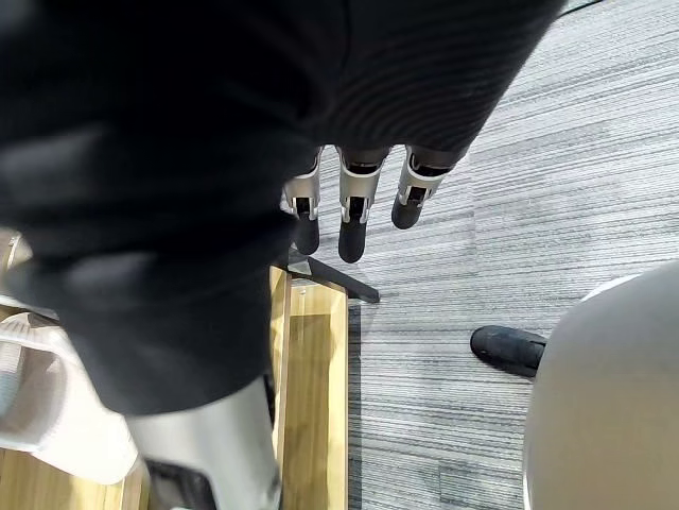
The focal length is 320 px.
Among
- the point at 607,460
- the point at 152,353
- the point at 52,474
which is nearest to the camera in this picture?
the point at 152,353

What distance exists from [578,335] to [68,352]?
328mm

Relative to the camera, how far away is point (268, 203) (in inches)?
2.13

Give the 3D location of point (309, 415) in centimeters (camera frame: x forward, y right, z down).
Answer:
(52.9, -3.5, 24.3)

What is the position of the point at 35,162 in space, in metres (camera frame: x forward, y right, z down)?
(0.037, -0.034, -0.012)

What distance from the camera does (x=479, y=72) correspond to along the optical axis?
6.2cm

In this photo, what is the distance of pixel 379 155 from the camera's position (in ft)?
0.367

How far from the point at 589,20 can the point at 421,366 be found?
68.6cm

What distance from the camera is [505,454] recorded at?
0.483 m

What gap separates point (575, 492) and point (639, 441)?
31 mm

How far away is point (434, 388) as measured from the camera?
1.804ft

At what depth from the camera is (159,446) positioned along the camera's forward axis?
5.2 cm

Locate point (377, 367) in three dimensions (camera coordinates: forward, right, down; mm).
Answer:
(606, 89, 186)

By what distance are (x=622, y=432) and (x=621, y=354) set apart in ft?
0.099

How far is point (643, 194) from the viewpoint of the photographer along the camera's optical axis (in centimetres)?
46.9

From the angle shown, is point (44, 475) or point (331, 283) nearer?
point (44, 475)

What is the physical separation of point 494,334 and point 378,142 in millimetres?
515

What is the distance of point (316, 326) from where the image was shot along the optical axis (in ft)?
1.849

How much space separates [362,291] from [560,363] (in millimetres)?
432

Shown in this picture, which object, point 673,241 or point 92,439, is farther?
point 673,241

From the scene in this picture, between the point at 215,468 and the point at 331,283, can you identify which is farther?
the point at 331,283

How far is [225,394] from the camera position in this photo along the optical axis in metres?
0.054

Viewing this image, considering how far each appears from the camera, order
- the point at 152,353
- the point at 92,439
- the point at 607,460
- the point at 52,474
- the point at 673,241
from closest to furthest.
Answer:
the point at 152,353 → the point at 607,460 → the point at 92,439 → the point at 52,474 → the point at 673,241
